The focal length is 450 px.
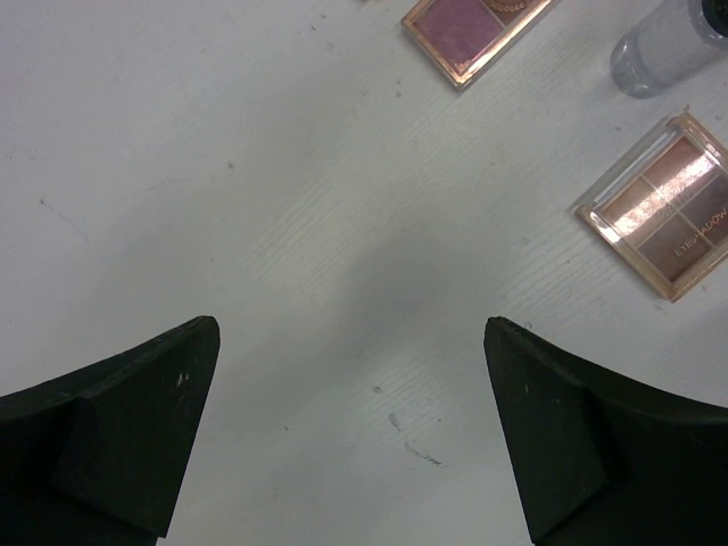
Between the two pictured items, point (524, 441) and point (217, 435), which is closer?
point (524, 441)

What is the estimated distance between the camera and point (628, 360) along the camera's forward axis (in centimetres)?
23.9

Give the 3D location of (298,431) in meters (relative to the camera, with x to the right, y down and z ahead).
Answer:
(-0.042, 0.093, 0.269)

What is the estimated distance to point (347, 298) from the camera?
0.254 m

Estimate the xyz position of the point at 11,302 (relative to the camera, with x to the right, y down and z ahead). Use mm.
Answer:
(-229, 15, 283)

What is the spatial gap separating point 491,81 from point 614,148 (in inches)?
2.83

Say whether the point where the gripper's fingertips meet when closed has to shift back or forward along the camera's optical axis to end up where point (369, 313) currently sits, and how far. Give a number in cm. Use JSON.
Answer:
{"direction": "forward", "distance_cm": 10.4}

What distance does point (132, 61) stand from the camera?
252mm

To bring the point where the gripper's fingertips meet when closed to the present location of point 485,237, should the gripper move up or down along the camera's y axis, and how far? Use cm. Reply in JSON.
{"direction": "up", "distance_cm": 3.9}

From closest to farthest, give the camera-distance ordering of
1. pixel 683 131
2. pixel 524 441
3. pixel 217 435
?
pixel 524 441
pixel 683 131
pixel 217 435

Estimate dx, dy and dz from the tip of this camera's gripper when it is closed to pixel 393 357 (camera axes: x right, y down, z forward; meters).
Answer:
(0.021, 0.029, 0.106)

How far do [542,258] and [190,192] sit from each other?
0.661 ft

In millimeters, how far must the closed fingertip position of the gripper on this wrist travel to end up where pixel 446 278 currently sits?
110

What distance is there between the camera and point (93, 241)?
270mm

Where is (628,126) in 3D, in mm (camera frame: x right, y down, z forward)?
(133, -78, 224)

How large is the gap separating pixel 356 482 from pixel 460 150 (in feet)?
0.665

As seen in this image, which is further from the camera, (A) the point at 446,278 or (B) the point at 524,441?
(A) the point at 446,278

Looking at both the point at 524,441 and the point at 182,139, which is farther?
the point at 182,139

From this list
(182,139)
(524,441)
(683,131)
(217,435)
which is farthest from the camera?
(217,435)

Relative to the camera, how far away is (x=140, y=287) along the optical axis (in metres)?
0.270

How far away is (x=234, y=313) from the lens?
0.866ft

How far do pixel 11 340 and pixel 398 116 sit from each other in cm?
28.4

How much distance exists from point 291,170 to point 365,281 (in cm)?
7.5

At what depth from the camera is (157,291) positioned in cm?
26.9

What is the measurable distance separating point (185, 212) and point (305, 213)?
0.072m

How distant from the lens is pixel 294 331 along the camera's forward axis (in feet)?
0.856

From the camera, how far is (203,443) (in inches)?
10.97
